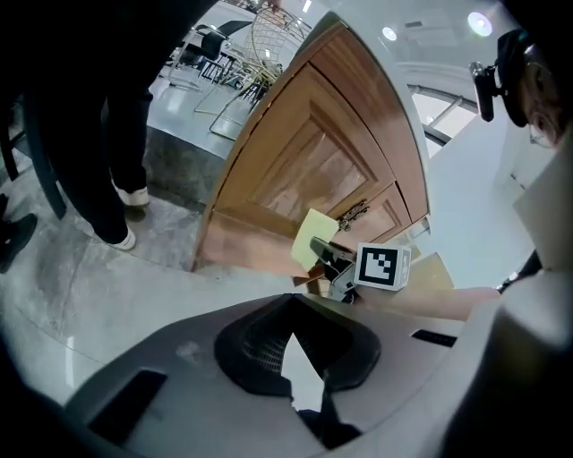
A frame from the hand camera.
In this photo, of the spot at pixel (316, 161) and the spot at pixel (248, 134), the more distant one is the spot at pixel (316, 161).
Measured from the camera, the spot at pixel (325, 120) is 15.5 centimetres away.
Along the camera's viewing axis, the spot at pixel (270, 199) is 25.8 centimetres out.
Measured from the camera, the spot at pixel (252, 294) is 59.1 centimetres away.
